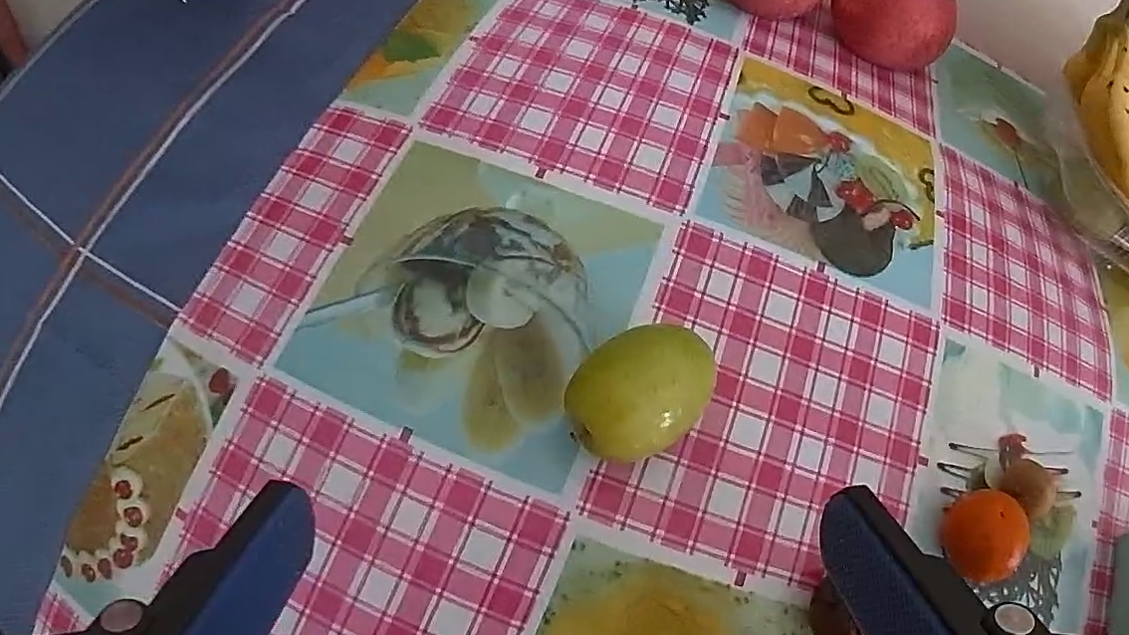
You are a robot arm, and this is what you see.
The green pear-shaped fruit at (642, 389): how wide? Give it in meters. About 0.048 m.
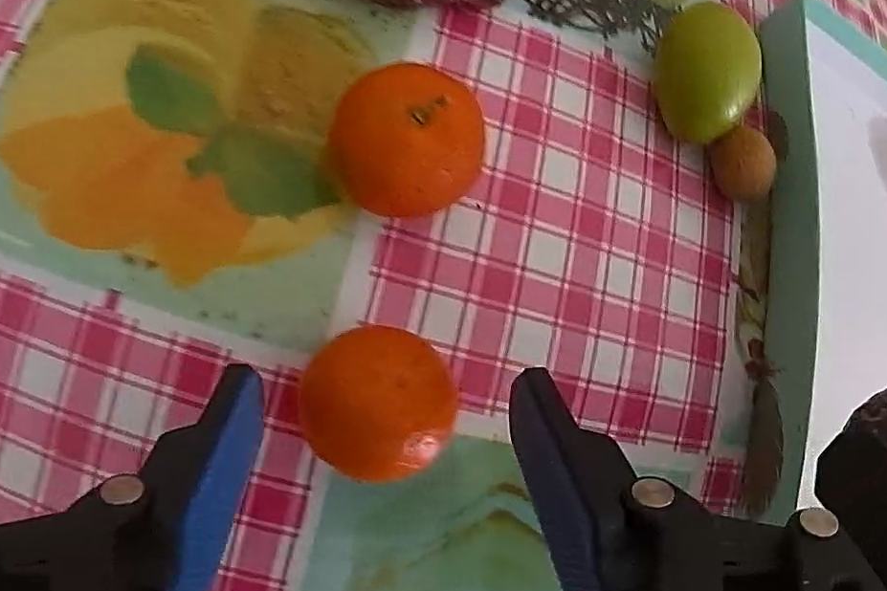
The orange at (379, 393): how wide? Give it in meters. About 0.034 m.
